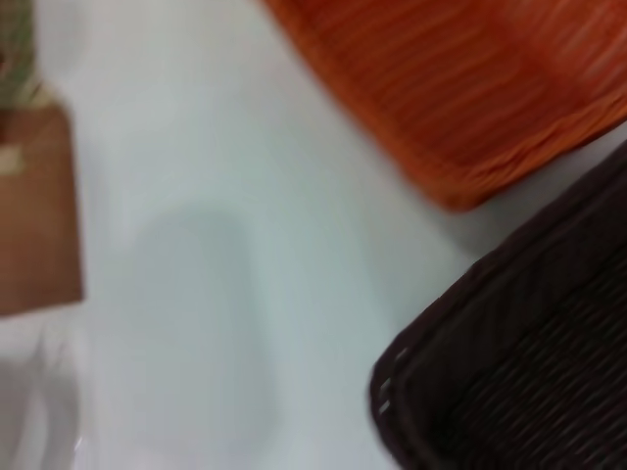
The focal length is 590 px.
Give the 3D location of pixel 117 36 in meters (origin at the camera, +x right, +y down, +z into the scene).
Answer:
(-0.160, -0.158, 0.472)

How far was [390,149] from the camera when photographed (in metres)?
0.322

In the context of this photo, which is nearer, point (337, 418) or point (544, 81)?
point (337, 418)

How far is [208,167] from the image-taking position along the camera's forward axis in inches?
16.51

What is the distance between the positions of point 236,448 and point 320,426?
0.163 ft

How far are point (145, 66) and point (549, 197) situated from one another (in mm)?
311

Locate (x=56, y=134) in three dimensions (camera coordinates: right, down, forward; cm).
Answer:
(-19.2, -7.4, 43.6)

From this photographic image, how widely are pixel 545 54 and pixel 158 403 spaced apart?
355 mm

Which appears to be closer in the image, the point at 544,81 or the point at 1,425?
the point at 1,425

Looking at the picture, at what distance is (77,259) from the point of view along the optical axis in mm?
394

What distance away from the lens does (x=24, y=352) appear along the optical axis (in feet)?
1.216

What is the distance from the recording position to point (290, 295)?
1.240 ft

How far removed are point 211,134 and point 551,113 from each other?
24.0cm

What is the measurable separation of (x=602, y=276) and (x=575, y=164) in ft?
0.287

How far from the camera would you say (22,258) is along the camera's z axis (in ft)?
1.301

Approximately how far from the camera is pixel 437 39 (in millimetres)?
449

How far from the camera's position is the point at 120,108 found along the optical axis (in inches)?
17.46

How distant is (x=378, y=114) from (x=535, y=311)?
0.143 meters

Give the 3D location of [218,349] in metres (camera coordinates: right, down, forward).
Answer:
(-0.062, 0.069, 0.366)

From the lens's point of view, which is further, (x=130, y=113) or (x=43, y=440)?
(x=130, y=113)

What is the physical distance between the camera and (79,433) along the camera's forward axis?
35.0 cm
